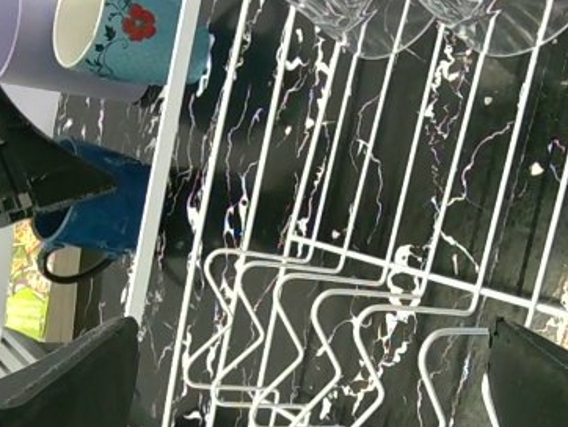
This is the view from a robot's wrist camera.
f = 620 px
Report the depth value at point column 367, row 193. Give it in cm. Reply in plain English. Point column 367, row 193 appears at a camera distance of 38.0 cm.
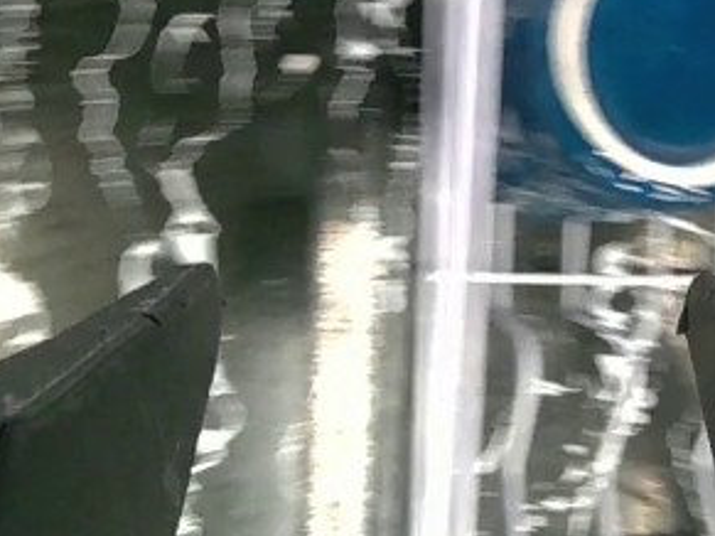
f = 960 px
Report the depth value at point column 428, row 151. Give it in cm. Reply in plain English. Point column 428, row 151 appears at a camera distance of 33.8 cm.
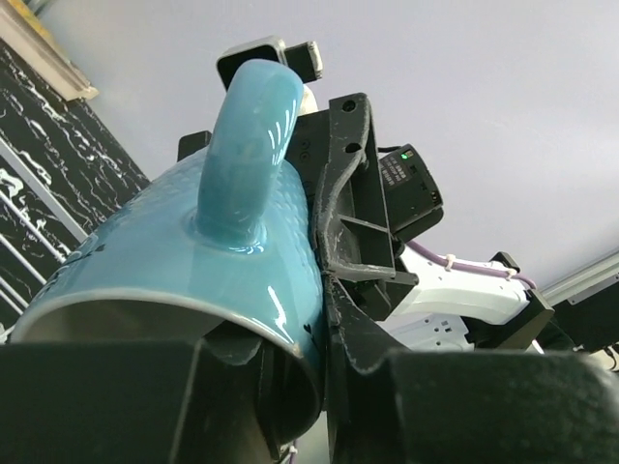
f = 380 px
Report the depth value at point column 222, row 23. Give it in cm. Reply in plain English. Point column 222, row 23 appears at a camera distance of 68.1 cm.
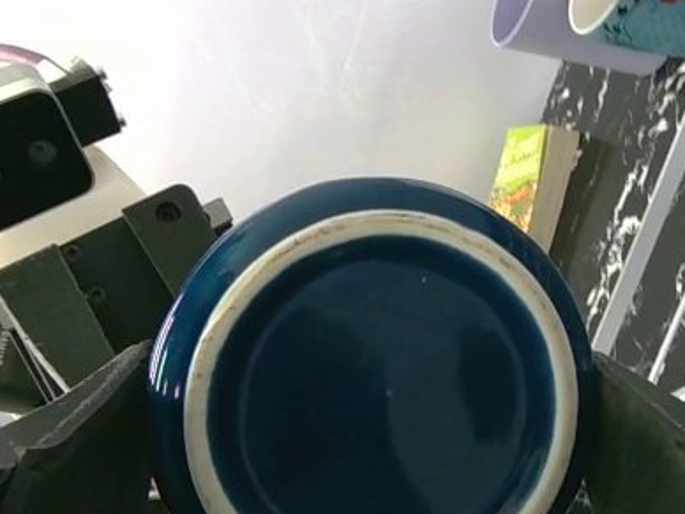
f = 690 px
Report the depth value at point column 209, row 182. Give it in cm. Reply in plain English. Point column 209, row 182 appears at a camera distance of 77.4 cm.
